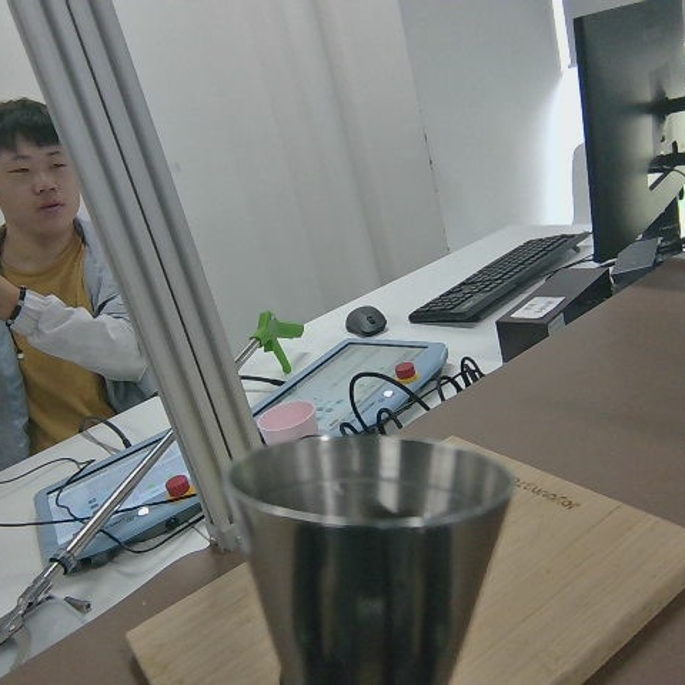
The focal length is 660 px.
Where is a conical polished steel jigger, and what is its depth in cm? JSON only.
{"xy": [370, 531], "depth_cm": 9.1}
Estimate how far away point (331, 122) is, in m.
2.52
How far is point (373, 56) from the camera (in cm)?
227.5
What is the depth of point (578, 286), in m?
1.03
